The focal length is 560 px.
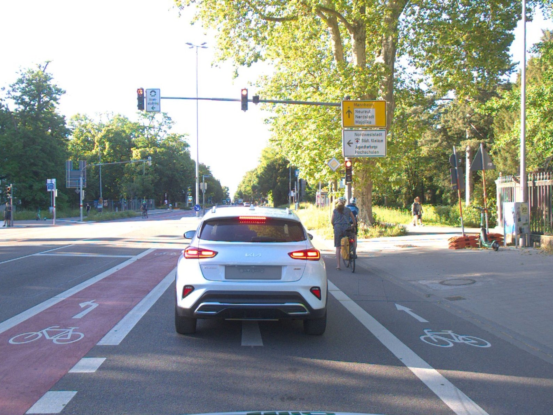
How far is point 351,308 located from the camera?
8.57 m

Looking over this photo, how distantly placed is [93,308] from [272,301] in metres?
3.44

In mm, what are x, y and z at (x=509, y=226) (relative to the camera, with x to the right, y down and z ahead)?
(6880, 535, 16639)

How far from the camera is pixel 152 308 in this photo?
27.0 ft

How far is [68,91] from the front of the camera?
213 feet

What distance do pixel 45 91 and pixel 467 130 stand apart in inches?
2088

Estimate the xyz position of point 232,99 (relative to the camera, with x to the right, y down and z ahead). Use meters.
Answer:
(-1.77, -4.15, 22.49)

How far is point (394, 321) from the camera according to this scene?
7656 millimetres

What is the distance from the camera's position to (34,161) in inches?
2376

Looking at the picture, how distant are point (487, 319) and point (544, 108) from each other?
10722mm

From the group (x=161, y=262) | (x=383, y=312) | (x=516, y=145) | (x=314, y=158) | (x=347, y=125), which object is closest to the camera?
(x=383, y=312)

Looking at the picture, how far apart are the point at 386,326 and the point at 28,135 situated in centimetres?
6049

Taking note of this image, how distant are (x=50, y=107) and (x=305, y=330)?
66734 millimetres

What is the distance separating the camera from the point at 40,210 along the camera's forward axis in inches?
2384

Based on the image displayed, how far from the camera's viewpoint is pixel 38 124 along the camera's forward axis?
61402 mm

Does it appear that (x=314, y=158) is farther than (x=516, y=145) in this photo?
Yes

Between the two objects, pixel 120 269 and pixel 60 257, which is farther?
pixel 60 257

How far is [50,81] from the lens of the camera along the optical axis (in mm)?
60549

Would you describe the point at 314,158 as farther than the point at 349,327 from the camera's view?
Yes

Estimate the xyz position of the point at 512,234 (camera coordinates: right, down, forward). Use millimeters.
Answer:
(7411, 820, 17771)

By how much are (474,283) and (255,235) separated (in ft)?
20.5

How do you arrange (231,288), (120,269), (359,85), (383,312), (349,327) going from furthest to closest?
(359,85), (120,269), (383,312), (349,327), (231,288)

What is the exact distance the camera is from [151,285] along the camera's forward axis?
10450 millimetres
